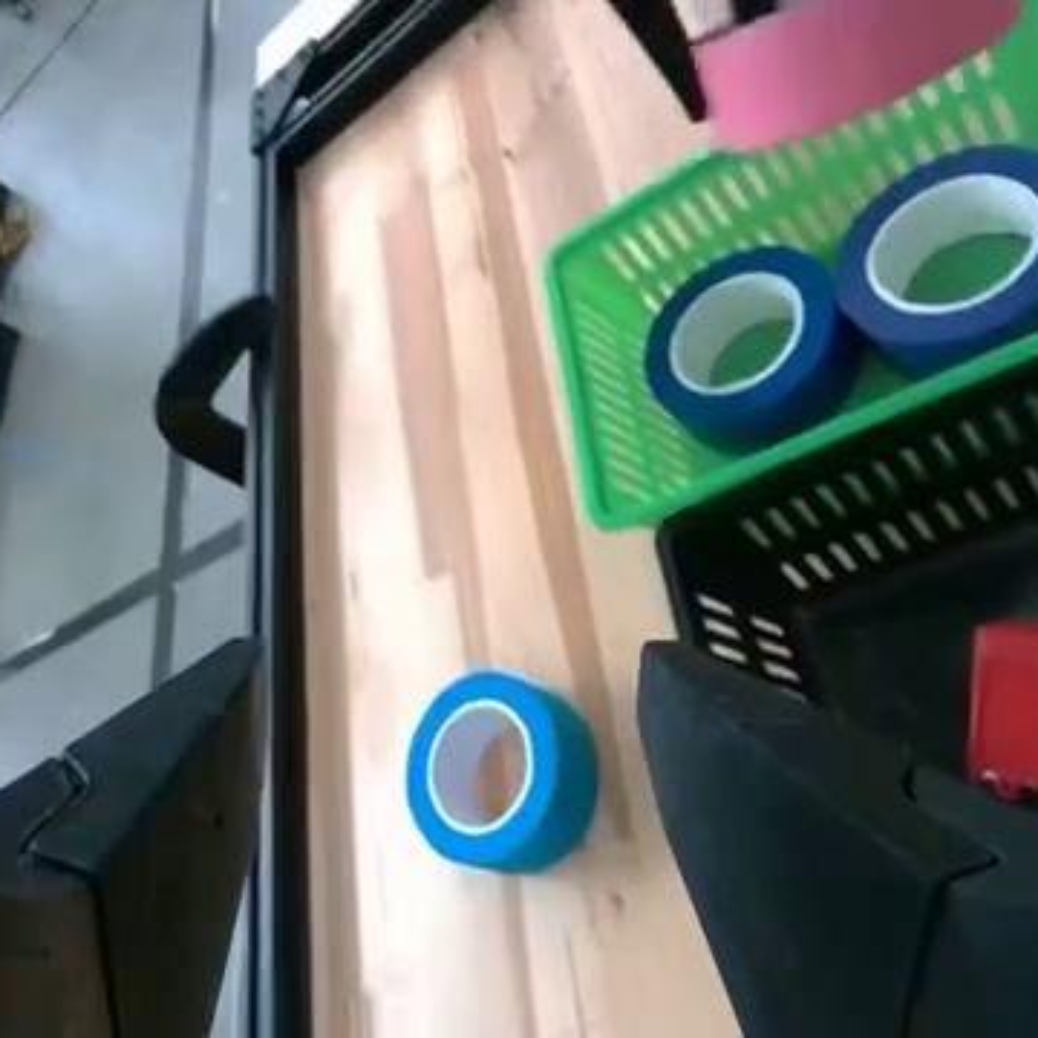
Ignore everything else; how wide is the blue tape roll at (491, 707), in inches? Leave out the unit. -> 2.5
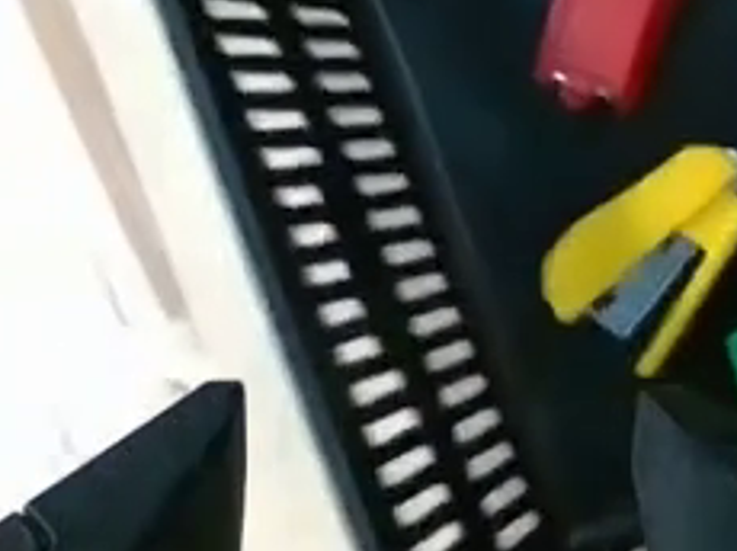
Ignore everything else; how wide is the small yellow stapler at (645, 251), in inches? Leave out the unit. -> 0.8
